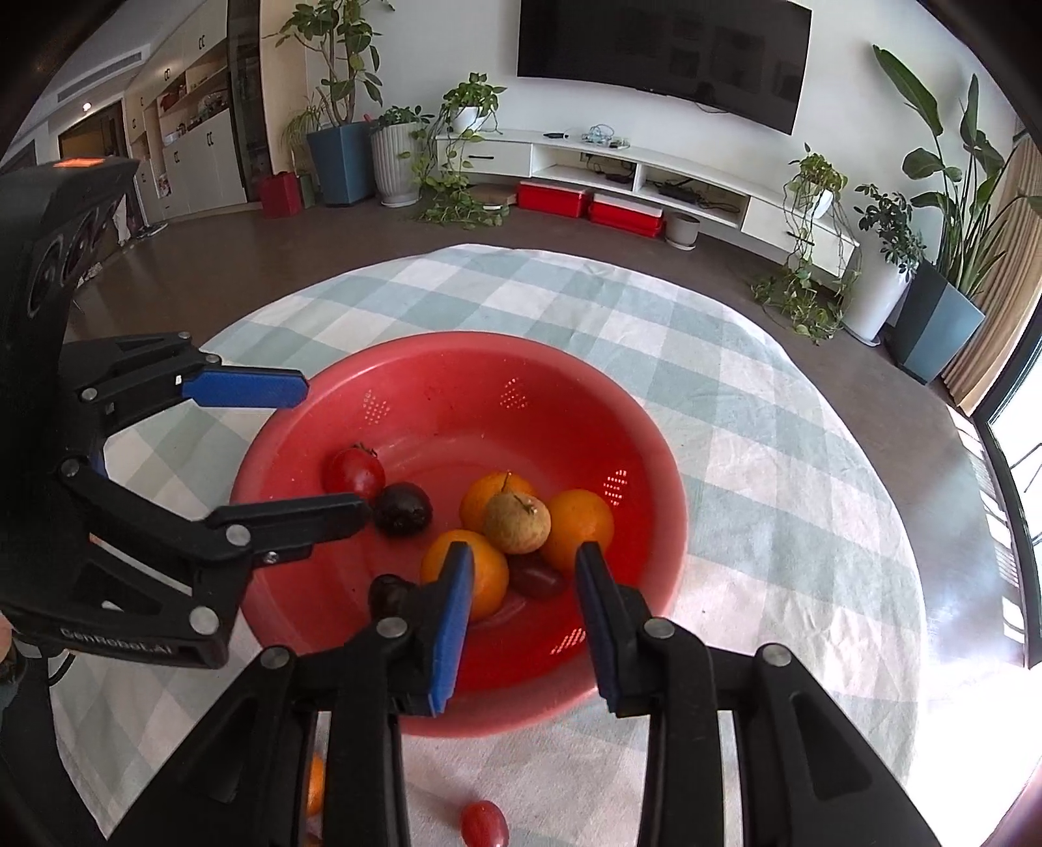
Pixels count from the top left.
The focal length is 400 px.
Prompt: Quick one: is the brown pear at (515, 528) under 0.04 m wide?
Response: Yes

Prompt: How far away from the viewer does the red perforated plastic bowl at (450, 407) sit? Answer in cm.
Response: 22.9

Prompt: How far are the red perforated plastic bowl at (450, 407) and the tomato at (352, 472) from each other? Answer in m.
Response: 0.071

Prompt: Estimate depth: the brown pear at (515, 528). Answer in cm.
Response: 15.2

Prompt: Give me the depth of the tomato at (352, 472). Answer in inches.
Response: 7.3

